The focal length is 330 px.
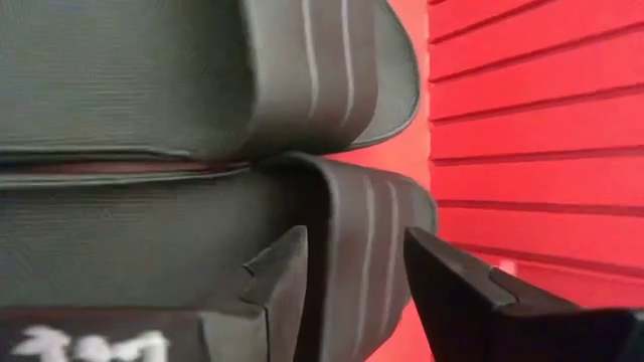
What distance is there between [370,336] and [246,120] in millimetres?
103

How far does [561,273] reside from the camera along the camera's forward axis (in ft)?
0.641

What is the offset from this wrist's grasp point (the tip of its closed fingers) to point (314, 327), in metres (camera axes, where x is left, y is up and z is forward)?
(0.014, -0.033, 0.006)

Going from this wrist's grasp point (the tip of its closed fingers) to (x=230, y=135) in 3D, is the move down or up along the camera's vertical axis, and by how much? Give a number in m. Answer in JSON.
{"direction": "up", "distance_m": 0.036}

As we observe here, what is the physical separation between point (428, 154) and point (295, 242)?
0.653ft

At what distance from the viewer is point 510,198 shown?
217 millimetres

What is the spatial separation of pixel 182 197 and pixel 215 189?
1.3 cm

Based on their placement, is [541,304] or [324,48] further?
[324,48]

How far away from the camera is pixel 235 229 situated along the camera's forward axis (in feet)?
0.441

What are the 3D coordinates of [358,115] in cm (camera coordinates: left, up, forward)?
(-1.6, 3.1, 14.7)

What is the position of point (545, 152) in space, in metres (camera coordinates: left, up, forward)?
(-0.141, 0.019, 0.203)

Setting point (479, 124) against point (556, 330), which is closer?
point (556, 330)

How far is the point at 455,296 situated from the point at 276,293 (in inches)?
1.55

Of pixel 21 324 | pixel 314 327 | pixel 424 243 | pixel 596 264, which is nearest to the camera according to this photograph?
pixel 21 324

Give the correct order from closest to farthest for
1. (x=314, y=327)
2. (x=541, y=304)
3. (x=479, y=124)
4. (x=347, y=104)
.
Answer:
1. (x=541, y=304)
2. (x=314, y=327)
3. (x=347, y=104)
4. (x=479, y=124)

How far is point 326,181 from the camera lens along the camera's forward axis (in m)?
0.117

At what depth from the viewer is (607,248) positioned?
7.10 inches

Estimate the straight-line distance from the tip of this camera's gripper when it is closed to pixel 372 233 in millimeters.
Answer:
26

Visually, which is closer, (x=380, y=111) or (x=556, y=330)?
(x=556, y=330)

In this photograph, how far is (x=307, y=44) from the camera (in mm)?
115

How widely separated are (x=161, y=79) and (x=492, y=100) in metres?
0.212

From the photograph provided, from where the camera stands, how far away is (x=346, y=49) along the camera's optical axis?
132 millimetres

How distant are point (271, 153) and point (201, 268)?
0.053m

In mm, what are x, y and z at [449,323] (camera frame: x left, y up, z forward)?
(-29, -32, 74)

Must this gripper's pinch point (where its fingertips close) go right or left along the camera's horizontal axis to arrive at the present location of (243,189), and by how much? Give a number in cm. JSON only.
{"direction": "left", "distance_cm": 4.4}

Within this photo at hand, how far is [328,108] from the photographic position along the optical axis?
129 millimetres

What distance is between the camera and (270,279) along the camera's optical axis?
6.7 cm
